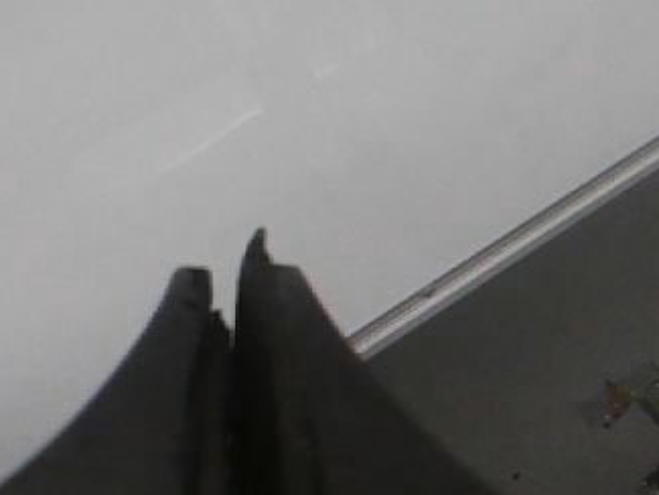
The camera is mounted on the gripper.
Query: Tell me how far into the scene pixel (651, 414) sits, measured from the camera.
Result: Close to 45.0 inches.
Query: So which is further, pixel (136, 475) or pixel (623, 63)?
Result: Pixel (623, 63) is the farther one.
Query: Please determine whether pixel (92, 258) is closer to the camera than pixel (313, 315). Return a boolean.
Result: false
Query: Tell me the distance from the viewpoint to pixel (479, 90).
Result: Estimated at 16.3 inches.
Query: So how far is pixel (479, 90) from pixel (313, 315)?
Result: I get 12.6 inches.
